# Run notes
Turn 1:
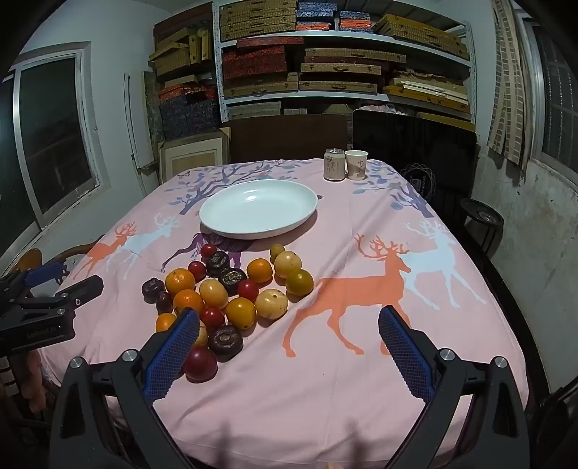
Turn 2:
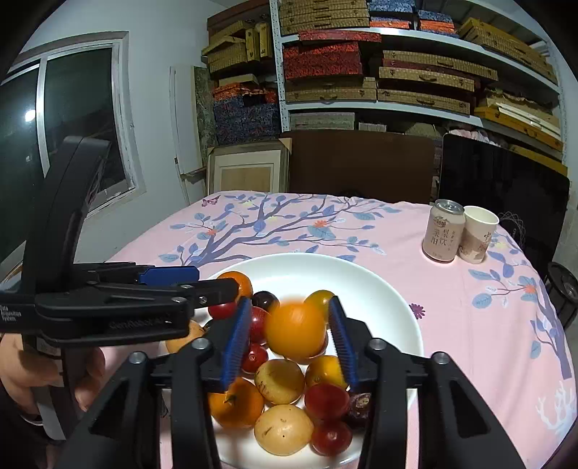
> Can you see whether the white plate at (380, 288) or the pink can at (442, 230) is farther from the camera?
The pink can.
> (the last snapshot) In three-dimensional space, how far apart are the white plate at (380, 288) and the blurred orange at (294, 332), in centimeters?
Approx. 12.1 centimeters.
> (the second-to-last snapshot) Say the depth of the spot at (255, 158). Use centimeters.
Approx. 150.2 centimeters.
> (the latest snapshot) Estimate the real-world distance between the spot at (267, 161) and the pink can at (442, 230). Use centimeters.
Approx. 117.5 centimeters.
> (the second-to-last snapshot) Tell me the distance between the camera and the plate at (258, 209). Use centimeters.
Approx. 50.0 centimeters.
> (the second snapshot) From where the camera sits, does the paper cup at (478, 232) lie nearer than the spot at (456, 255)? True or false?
True.
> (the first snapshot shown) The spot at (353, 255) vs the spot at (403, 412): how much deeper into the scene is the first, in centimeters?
Approx. 20.7 centimeters.
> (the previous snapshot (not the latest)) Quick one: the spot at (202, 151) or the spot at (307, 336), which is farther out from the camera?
The spot at (202, 151).
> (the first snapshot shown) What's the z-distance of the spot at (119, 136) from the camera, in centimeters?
Approx. 109.4 centimeters.
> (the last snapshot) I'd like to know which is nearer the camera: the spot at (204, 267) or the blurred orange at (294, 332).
The blurred orange at (294, 332).
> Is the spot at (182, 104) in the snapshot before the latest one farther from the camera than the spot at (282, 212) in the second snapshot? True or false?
True.
